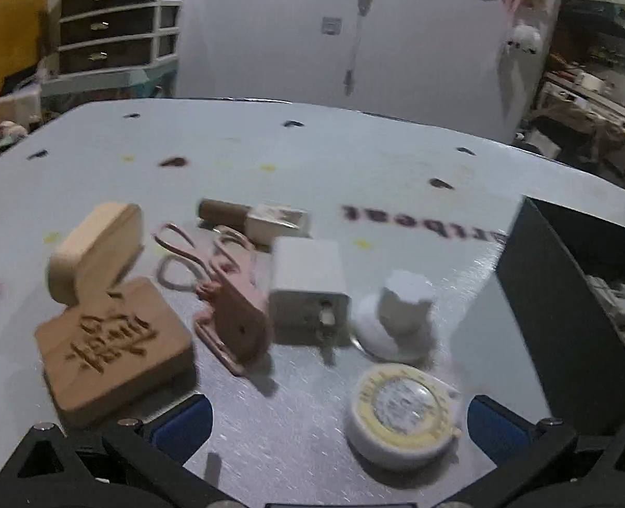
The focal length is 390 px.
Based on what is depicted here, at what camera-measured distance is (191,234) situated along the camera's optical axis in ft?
0.917

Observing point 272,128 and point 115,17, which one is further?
point 115,17

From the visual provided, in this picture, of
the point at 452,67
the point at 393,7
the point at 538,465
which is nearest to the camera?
the point at 538,465

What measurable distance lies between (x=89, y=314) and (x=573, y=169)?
0.780m

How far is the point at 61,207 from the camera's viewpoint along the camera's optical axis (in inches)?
11.78

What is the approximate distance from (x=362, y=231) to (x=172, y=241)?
0.479 ft

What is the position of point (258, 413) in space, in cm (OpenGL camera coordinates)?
(-2.6, -7.3, -16.8)

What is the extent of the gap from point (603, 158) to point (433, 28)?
71.2cm

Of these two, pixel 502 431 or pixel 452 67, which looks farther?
pixel 452 67

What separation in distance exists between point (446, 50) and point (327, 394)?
115.8cm

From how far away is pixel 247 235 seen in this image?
27.4 centimetres

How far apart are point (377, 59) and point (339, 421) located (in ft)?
3.724

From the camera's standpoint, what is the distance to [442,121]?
3.750 feet

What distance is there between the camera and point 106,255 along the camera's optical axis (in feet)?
0.703

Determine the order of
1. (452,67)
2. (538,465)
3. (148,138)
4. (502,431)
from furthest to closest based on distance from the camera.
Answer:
1. (452,67)
2. (148,138)
3. (502,431)
4. (538,465)

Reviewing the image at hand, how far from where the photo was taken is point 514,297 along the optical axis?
248mm

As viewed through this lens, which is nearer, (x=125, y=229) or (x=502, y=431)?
(x=502, y=431)

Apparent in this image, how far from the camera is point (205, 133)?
0.462m

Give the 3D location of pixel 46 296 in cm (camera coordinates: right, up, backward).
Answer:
(-17.6, -2.1, -21.1)

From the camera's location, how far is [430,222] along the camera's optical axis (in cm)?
33.5

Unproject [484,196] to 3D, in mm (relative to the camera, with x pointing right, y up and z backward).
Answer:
(194, 70, -408)

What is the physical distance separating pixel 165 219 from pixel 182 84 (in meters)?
1.043

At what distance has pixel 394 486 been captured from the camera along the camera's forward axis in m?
0.142
